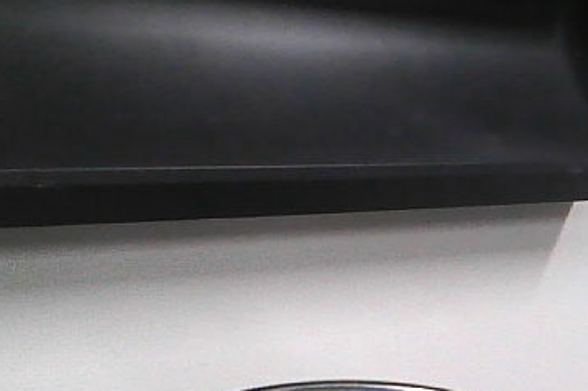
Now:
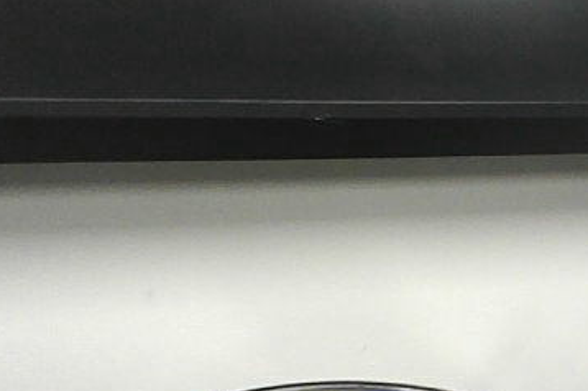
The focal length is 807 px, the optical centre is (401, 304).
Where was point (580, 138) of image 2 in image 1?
[326, 200]
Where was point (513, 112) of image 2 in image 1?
[252, 177]
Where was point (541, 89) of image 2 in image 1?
[283, 154]
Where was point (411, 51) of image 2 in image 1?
[145, 120]
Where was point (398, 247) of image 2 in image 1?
[167, 310]
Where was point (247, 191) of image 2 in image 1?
out of view
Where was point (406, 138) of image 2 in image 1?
[140, 206]
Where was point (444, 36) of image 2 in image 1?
[180, 106]
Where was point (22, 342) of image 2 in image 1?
out of view
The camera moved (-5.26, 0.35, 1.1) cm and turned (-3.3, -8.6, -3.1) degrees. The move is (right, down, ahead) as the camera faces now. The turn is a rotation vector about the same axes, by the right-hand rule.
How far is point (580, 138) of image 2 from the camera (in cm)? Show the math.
In image 1: (326, 200)
Lens distortion: small
Without the rotation = (326, 200) rotated by (3.3, 8.6, 3.1) degrees = (454, 152)
Disparity in x = 454 - 580 = -126 px
Pixels from centre = 454 - 401 = 53 px
Depth = (focal length * move right - pixels from centre * move ahead) / disparity = (807 * (-5.26) - 53 * 1.1) / (-126) = (-4244.82 - 58.3) / (-126) = -4303.12 / (-126) = 34.2 cm
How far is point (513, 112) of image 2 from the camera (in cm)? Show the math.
In image 1: (252, 177)
Lens distortion: small
Without the rotation = (252, 177) rotated by (3.3, 8.6, 3.1) degrees = (382, 127)
Disparity in x = 382 - 513 = -131 px
Pixels from centre = 382 - 401 = -19 px
Depth = (focal length * move right - pixels from centre * move ahead) / disparity = (807 * (-5.26) - (-19) * 1.1) / (-131) = (-4244.82 - (-20.9)) / (-131) = -4223.92 / (-131) = 32.2 cm
